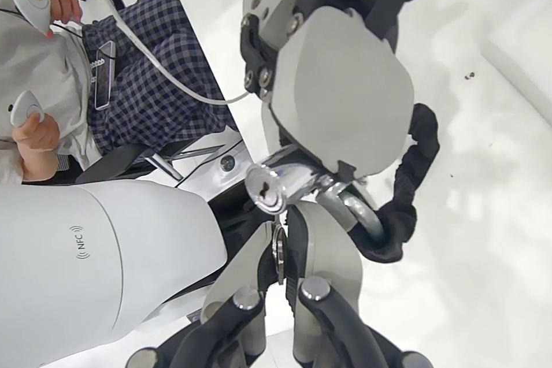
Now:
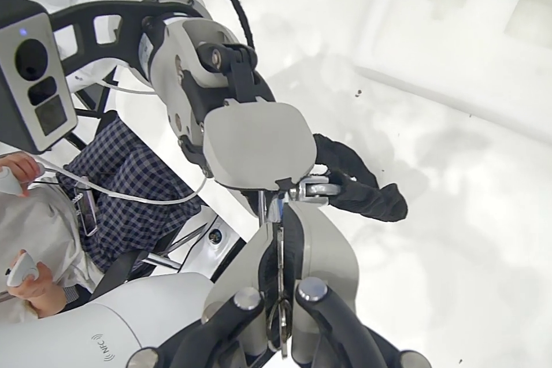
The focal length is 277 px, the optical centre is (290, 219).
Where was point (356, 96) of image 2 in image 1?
[465, 78]
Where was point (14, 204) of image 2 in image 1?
[28, 44]
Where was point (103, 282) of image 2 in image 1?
[98, 165]
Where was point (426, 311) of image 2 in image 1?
[422, 334]
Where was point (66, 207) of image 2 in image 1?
[82, 69]
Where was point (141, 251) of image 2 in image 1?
[148, 147]
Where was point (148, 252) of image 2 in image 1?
[154, 151]
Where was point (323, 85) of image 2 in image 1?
[432, 48]
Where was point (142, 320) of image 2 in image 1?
[130, 228]
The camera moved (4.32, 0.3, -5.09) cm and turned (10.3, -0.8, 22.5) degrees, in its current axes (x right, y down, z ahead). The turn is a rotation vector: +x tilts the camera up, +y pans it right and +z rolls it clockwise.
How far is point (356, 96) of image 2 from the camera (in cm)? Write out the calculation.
Same point in image 1: (465, 78)
Lens distortion: too large to triangulate
Depth by eye ≈ 36.2 cm
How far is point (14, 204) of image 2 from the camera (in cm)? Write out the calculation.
Same point in image 1: (28, 44)
Lens distortion: too large to triangulate
Depth by eye ≈ 64.6 cm
